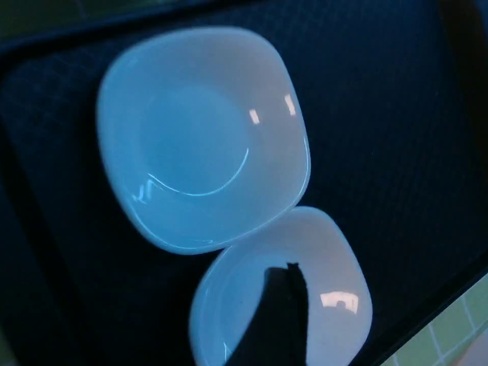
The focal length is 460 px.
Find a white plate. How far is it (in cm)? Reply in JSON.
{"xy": [203, 141], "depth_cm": 28.3}
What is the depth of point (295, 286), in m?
0.104
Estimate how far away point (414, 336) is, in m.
0.393
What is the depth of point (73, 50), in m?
0.251
